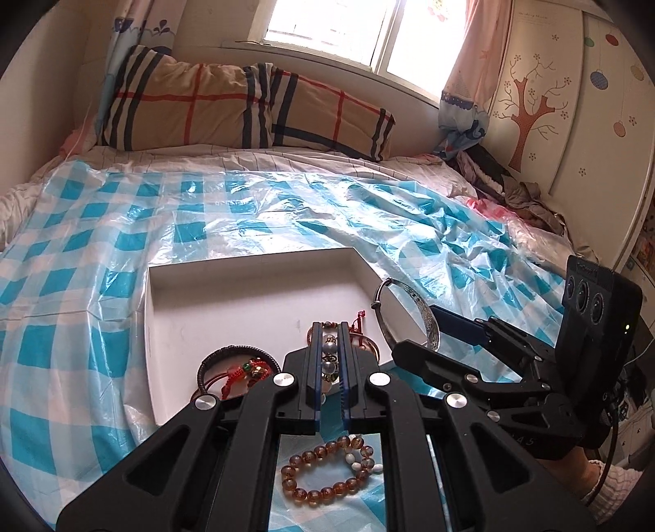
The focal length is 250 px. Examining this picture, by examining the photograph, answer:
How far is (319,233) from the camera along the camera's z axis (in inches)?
18.46

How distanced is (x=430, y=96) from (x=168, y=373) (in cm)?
166.7

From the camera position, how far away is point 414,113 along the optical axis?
1110 millimetres

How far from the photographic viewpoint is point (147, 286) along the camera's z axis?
22.4cm

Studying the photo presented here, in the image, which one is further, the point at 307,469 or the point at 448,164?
the point at 448,164

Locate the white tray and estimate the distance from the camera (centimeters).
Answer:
(250, 303), 29.0 centimeters

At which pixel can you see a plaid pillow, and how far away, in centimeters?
[246, 111], 71.3 centimeters

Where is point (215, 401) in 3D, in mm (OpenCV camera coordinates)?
(-35, 43, 66)

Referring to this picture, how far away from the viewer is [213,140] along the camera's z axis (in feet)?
2.30

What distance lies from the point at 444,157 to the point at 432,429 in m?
1.52

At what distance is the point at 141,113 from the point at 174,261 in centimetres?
65.4

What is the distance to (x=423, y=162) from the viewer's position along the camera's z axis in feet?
3.77

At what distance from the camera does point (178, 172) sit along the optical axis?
56.4 centimetres

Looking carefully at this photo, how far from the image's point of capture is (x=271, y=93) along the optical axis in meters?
0.77

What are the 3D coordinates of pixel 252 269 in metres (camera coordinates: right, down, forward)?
(-0.092, 0.004, 0.312)

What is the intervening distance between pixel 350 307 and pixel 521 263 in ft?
1.65

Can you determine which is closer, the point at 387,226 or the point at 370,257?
the point at 370,257

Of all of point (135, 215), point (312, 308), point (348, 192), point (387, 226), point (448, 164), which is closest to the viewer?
point (312, 308)

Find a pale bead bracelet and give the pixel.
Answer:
(328, 360)

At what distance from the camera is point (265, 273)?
326 mm

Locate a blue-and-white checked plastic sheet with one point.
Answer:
(82,287)
